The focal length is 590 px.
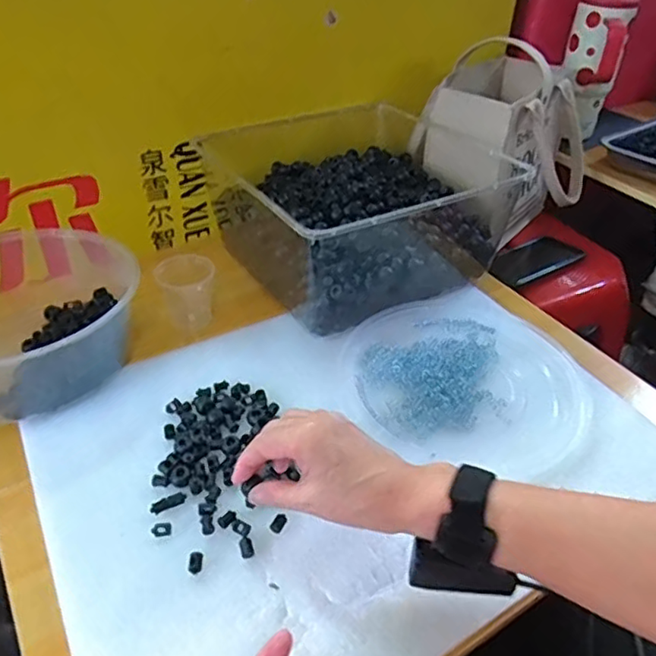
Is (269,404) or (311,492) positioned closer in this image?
(311,492)

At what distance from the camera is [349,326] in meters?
0.680

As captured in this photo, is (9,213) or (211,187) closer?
(9,213)

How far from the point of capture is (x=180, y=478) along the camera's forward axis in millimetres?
509

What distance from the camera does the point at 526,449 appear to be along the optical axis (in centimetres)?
55.8

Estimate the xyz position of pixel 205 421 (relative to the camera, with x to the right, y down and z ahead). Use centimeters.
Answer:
(-11.6, 8.9, 55.8)

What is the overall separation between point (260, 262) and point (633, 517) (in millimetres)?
501

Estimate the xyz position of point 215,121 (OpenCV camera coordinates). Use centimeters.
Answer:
(-16.7, -30.5, 87.1)

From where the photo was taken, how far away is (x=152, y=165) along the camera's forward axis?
753mm

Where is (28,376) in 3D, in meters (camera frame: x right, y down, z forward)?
(-0.282, 0.046, 0.554)

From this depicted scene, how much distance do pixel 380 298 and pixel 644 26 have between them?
2.742 feet

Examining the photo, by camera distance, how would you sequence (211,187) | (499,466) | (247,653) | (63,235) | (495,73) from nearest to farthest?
1. (247,653)
2. (499,466)
3. (63,235)
4. (211,187)
5. (495,73)

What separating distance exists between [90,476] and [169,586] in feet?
0.423

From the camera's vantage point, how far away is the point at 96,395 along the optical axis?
0.584 meters

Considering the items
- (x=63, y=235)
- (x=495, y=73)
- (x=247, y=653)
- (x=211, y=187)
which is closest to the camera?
(x=247, y=653)

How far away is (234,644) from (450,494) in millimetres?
188

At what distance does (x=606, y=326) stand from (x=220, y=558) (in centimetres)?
69.7

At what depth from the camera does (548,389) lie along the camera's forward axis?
61.7 centimetres

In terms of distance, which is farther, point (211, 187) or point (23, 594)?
point (211, 187)

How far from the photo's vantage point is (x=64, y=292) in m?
0.712

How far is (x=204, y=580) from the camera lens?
1.467 feet

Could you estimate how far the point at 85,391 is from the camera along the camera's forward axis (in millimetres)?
584

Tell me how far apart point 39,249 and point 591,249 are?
0.785 metres
